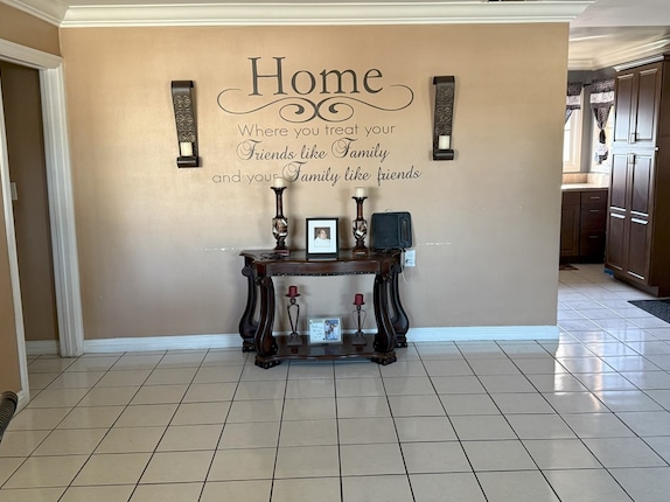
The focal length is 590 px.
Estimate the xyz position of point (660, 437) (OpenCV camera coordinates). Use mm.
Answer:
(1561, 894, 2832)

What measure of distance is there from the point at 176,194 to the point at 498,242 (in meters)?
2.26

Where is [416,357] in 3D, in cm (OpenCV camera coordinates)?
(54, 71, 397)

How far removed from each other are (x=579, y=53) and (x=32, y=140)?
5.41 metres

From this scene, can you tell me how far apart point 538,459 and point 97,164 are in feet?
10.6

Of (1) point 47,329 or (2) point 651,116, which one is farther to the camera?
(2) point 651,116

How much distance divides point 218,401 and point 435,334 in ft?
5.47

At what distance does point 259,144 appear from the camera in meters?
4.03

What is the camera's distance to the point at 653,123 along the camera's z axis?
204 inches

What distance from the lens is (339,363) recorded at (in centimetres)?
389

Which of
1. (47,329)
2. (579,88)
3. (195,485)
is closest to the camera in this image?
(195,485)

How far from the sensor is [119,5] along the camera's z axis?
3.70 meters

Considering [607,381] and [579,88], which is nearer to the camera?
[607,381]

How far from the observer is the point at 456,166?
4087 millimetres

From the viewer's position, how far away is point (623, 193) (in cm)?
572

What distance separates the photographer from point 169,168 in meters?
4.02

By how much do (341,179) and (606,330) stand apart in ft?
7.62

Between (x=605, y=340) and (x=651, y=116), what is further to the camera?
(x=651, y=116)

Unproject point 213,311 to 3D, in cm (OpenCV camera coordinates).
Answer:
(-86, 42, 421)

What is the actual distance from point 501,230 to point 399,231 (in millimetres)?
744

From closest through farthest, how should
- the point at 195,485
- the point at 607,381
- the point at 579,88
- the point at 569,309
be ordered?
1. the point at 195,485
2. the point at 607,381
3. the point at 569,309
4. the point at 579,88

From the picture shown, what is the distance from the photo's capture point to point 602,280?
19.9 ft

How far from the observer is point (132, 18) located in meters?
3.82
